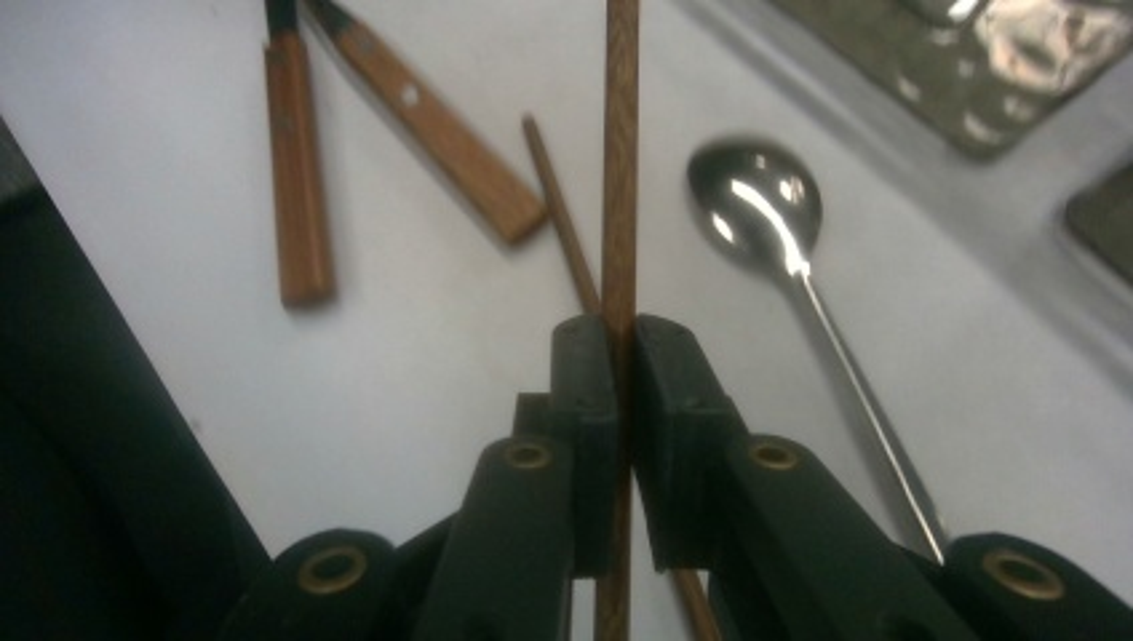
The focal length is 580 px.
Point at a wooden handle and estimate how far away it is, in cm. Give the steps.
Pixel: (300, 215)
Edges: (272, 171), (320, 168)
Apparent size = sqrt((320 - 272)^2 + (171 - 168)^2) = 48 px
Actual size: about 1.5 cm
Distance = focal length * actual size / apparent size = 580 * 1.5 / 48 = 18.1 cm
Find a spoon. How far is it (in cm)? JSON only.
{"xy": [752, 182], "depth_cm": 18.5}
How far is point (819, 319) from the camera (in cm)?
17.2
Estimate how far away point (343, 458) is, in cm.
16.4
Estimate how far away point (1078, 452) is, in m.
0.158
